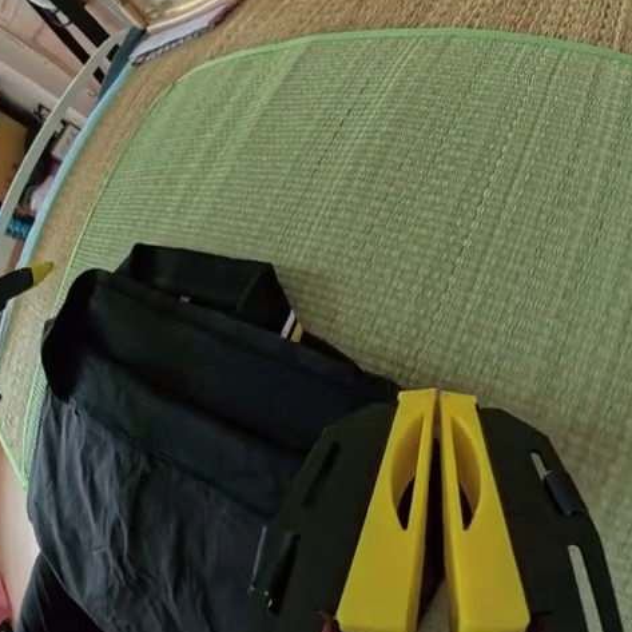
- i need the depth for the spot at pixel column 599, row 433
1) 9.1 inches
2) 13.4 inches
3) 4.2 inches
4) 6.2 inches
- 1
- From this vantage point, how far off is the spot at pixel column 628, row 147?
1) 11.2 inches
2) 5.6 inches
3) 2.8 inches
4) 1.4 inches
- 1
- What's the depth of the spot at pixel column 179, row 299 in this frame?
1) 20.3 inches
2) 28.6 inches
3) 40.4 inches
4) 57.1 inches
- 1
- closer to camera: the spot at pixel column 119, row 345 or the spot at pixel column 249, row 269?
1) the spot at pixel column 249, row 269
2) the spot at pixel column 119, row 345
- 1
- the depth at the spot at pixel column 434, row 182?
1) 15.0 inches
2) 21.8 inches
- 1
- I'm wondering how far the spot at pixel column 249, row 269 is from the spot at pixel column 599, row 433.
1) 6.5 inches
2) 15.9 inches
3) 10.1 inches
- 2
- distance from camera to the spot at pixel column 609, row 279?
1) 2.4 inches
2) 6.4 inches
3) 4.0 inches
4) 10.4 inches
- 4
